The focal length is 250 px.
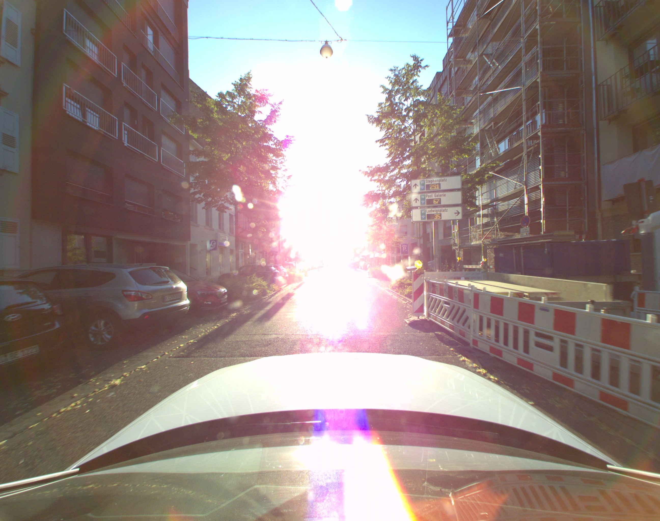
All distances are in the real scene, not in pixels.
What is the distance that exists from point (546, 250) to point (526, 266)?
2.72 ft

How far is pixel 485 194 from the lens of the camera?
1433 centimetres

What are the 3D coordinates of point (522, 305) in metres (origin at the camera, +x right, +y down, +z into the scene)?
(2.44, 0.60, 3.21)

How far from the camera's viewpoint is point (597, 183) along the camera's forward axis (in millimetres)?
8991

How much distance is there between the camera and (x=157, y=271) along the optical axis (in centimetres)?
541

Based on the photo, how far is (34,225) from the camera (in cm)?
845

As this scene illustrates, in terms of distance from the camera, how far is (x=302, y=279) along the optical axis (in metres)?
21.4

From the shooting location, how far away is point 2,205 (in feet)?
25.1

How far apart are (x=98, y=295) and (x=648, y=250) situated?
10.0m

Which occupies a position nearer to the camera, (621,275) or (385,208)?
(621,275)

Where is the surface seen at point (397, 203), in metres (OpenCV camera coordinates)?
(3.57, -3.16, 14.13)

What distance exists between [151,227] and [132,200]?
63.0 inches

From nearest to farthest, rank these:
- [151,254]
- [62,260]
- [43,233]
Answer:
[43,233] → [62,260] → [151,254]

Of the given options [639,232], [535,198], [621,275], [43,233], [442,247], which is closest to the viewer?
[639,232]

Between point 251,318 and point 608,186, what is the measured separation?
12.0 meters

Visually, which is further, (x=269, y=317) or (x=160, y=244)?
(x=160, y=244)

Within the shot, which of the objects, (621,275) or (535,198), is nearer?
(621,275)

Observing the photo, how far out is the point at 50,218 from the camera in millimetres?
8741

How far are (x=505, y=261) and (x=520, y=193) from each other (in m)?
5.56

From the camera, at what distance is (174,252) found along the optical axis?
1676cm

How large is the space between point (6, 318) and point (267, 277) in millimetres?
12669

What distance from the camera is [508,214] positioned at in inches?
491

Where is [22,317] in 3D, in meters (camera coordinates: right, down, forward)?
(-4.12, 0.76, 3.26)
